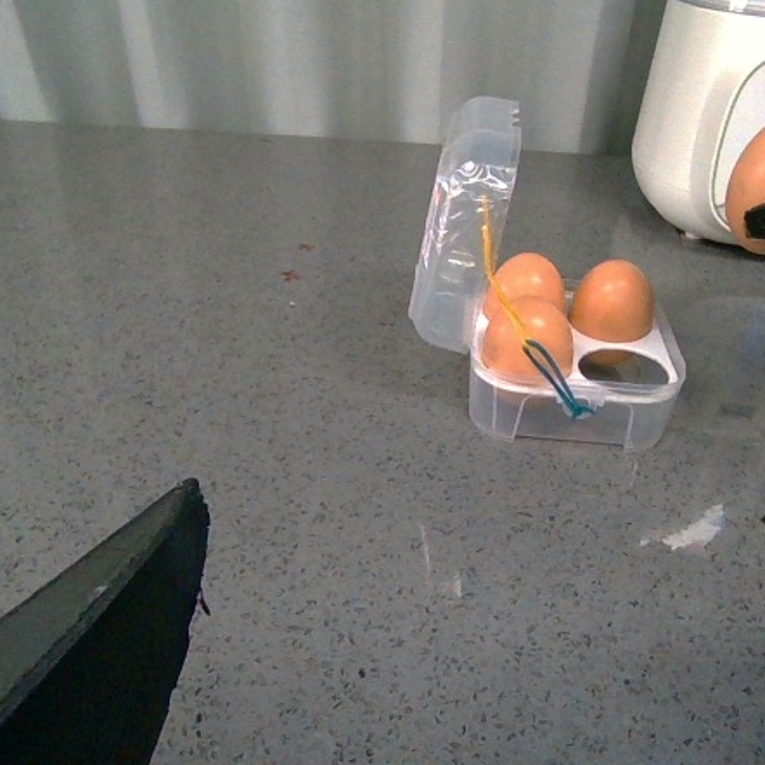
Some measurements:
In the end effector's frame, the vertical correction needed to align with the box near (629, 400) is 9.7 cm down.
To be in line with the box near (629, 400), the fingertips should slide 8.0 cm right.
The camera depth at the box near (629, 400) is 30.2 cm.
